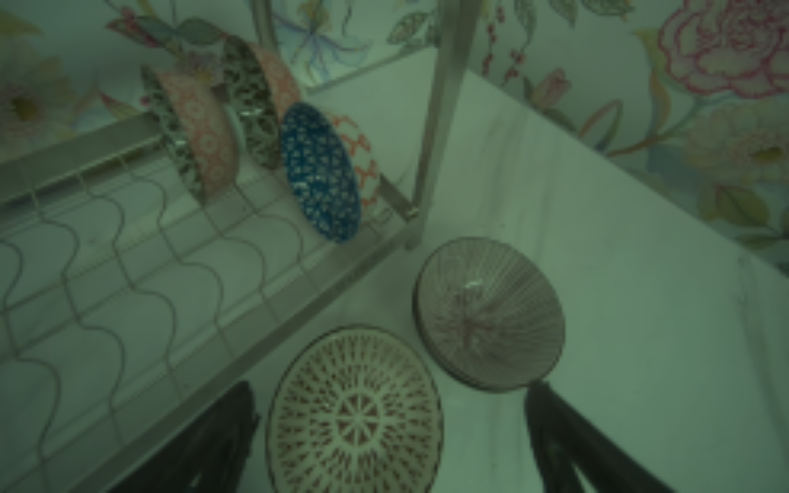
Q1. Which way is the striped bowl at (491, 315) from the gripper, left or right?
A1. right

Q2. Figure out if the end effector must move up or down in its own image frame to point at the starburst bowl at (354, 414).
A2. down

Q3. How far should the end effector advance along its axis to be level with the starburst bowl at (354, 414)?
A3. about 78mm

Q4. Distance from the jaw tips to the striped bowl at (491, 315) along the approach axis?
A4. about 135mm

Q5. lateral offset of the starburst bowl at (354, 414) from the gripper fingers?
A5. left 27mm

